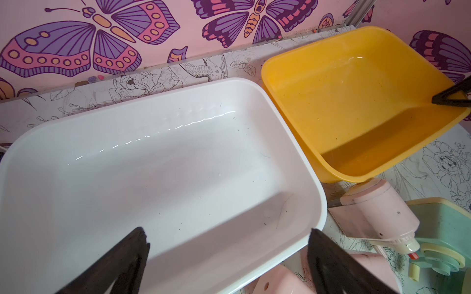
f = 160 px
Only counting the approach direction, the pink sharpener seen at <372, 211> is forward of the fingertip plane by 3.2 inches.
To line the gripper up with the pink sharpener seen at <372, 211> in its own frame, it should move 6.9 inches to the right and 2.8 inches down.
